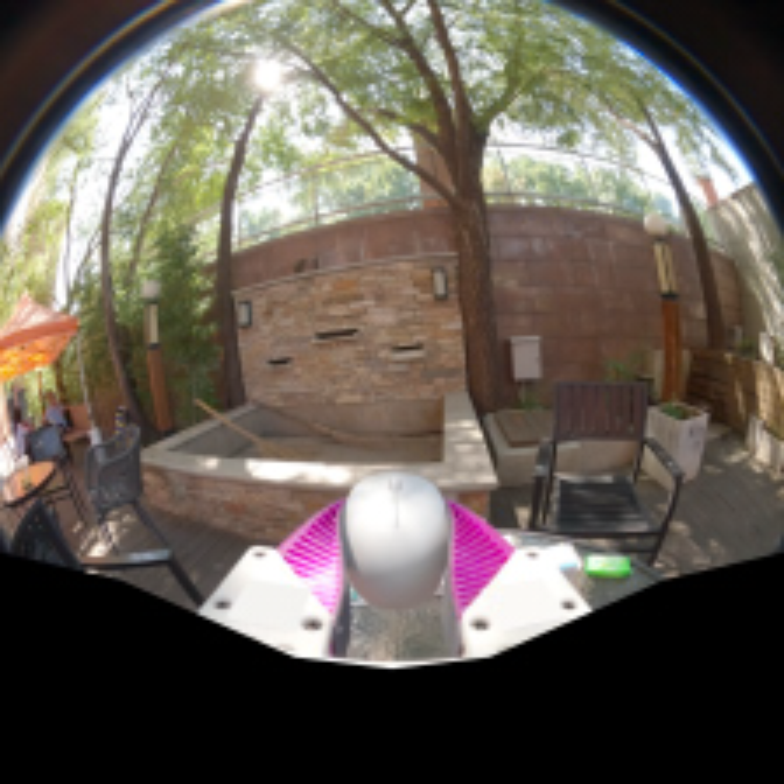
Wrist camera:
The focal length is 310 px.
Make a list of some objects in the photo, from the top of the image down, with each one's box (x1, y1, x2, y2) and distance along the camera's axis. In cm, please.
1. wall lamp: [430, 266, 448, 301], 281.6 cm
2. wooden lamp post: [140, 280, 175, 434], 245.7 cm
3. gray utility box: [511, 336, 542, 382], 297.4 cm
4. black metal armchair: [528, 382, 682, 564], 97.0 cm
5. wooden pole: [192, 399, 304, 458], 296.4 cm
6. green plastic object: [584, 553, 630, 578], 35.4 cm

